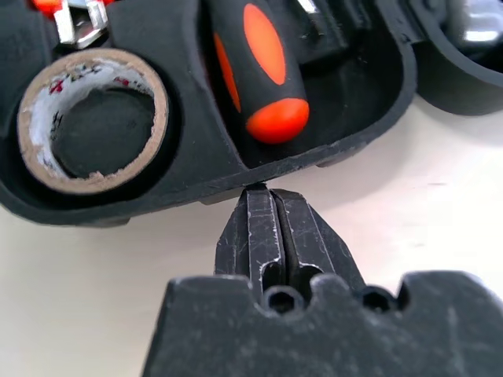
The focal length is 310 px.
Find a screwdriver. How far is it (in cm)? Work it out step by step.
Position in the image: (261, 71)
Edges: (223, 77), (294, 57)
Apparent size = √((294 - 223)² + (77 - 57)²) = 74 px
True size ≈ 2.7 cm
Depth = focal length · true size / apparent size = 310 · 2.7 / 74 = 11.3 cm
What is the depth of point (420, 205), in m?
0.120
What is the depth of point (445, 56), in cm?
10.9
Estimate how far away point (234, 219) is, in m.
0.085
